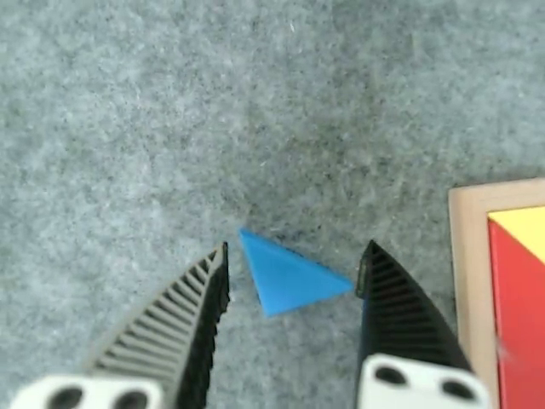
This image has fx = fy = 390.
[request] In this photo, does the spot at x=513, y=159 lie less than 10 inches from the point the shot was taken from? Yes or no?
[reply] Yes.
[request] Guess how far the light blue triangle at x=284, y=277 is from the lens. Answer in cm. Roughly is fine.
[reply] 14
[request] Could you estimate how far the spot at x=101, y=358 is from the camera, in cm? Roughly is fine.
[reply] 8
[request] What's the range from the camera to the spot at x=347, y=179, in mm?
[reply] 146
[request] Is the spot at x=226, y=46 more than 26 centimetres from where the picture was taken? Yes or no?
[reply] No.
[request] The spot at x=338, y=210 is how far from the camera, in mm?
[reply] 146
